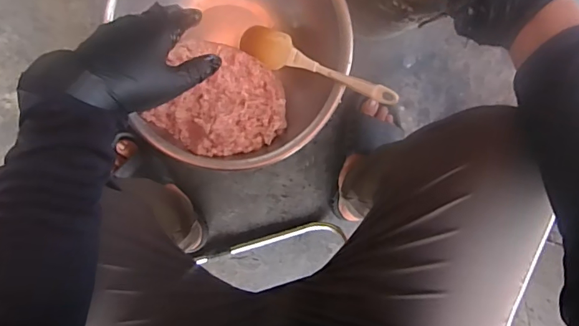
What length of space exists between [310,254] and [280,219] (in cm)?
10.1

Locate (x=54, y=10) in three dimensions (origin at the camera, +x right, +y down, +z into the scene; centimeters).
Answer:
(-43.2, -28.0, 81.3)

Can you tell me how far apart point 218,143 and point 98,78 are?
25.1 centimetres

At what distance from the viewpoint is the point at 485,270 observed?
0.463 m

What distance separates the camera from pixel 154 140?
22.44 inches

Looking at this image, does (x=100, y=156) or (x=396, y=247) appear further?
(x=396, y=247)

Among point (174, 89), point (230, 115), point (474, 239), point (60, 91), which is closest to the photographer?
point (60, 91)

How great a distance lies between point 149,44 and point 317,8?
276mm

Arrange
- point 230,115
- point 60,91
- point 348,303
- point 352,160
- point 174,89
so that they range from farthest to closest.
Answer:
point 352,160, point 230,115, point 348,303, point 174,89, point 60,91

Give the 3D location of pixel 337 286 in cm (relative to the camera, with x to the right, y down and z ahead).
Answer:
(5.6, 14.6, 53.0)

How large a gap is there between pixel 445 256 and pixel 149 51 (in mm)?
355

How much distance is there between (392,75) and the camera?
3.195 ft

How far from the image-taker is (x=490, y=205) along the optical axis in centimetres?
45.0

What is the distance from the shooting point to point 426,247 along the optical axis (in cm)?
48.3

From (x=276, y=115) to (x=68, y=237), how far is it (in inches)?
12.74

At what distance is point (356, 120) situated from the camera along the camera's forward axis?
92.6cm

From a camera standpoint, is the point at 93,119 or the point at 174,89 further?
the point at 174,89

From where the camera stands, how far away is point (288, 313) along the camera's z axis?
52.3cm

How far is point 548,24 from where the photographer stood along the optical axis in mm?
433

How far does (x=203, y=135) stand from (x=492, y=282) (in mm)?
374

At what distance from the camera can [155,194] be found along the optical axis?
2.428 ft

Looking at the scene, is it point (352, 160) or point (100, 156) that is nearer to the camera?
point (100, 156)

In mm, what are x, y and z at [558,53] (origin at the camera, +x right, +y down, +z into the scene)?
(243, -99, 416)
